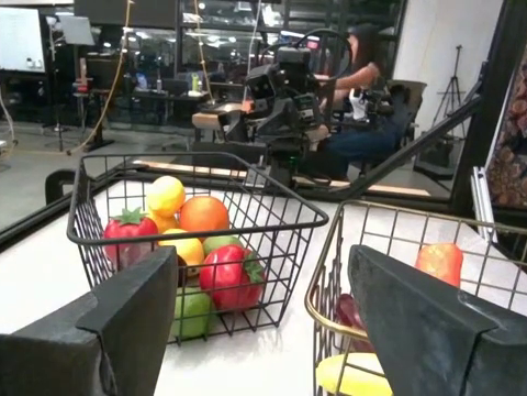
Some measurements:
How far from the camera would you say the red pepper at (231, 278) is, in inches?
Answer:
about 13.5 in
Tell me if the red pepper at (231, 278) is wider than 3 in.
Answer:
nope
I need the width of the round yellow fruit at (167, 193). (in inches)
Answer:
about 2.1 in
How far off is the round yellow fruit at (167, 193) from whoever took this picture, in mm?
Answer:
about 467 mm
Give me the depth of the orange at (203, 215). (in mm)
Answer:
about 451 mm
